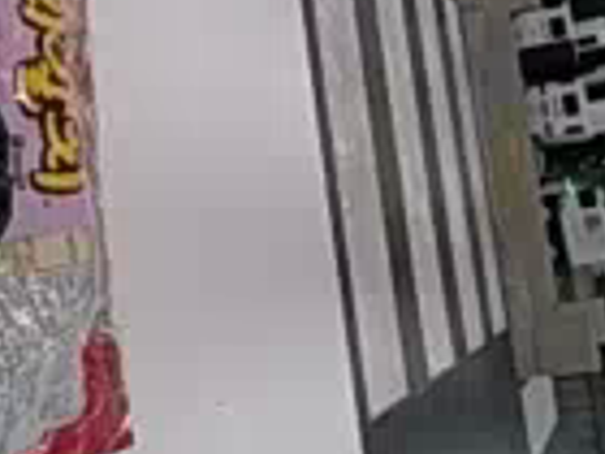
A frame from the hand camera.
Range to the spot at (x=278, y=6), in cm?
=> 59.9 centimeters.
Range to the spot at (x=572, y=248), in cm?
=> 903.1 centimeters.
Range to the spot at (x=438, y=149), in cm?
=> 504.7 centimeters.
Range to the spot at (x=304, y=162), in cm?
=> 60.6 centimeters.
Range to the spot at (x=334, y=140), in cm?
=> 329.4 centimeters.
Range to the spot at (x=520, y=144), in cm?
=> 754.5 centimeters.
